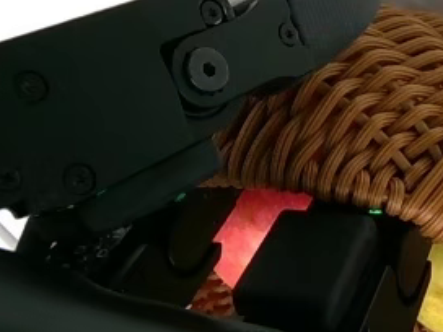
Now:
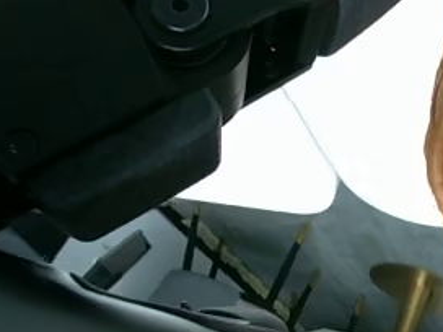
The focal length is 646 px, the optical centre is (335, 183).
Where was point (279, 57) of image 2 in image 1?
on the gripper
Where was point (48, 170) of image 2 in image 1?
on the gripper
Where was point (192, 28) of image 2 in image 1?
on the gripper
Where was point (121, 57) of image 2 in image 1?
on the gripper
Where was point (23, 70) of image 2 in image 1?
on the gripper
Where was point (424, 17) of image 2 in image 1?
hidden
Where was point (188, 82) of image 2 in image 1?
on the gripper
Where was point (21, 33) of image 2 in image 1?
on the gripper
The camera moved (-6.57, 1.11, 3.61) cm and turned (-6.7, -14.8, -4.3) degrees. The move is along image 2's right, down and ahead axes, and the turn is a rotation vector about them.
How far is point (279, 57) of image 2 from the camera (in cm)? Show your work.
In image 1: it moves with the camera, so can't triangulate
Depth ≈ 9.6 cm
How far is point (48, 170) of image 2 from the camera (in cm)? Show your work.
In image 1: it moves with the camera, so can't triangulate
Depth ≈ 7.0 cm
